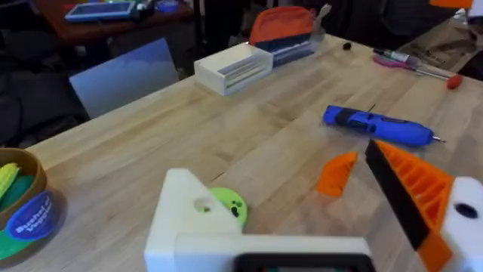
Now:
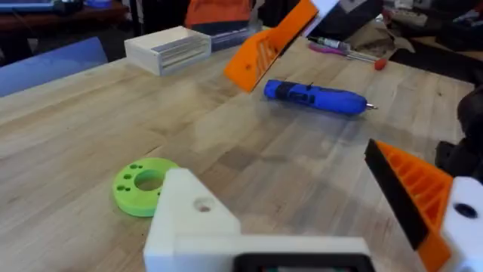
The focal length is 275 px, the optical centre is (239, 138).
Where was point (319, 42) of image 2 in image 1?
[385, 55]
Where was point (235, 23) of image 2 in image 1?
[297, 37]
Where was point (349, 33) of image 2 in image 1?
[422, 32]
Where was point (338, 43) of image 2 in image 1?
[407, 57]
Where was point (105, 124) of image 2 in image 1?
[178, 147]
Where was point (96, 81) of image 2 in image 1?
[169, 101]
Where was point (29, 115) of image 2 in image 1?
[118, 136]
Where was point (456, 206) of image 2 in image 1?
on the gripper
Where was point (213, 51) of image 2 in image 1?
[275, 66]
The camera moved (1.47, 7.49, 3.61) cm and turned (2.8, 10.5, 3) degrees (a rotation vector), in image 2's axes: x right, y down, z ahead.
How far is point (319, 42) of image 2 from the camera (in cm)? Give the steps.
Match in image 1: (385, 55)
Lens distortion: small
Without the rotation = (385, 55) rotated by (-2.8, -10.5, -3) degrees = (320, 69)
Disparity in y = 69 - 42 = 27 px
Pixels from centre = 69 - 138 = -69 px
Depth = (focal length · move down - pixels from centre · move ahead) / disparity = (275 · 7.49 - (-69) · 3.61) / 27 = (2059.75 - (-249.09)) / 27 = 2308.84 / 27 = 85.5 cm
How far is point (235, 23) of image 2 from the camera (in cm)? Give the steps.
Match in image 1: (297, 37)
Lens distortion: small
Without the rotation = (297, 37) rotated by (-2.8, -10.5, -3) degrees = (240, 52)
Disparity in y = 52 - 23 = 29 px
Pixels from centre = 52 - 138 = -86 px
Depth = (focal length · move down - pixels from centre · move ahead) / disparity = (275 · 7.49 - (-86) · 3.61) / 29 = (2059.75 - (-310.46)) / 29 = 2370.21 / 29 = 81.7 cm
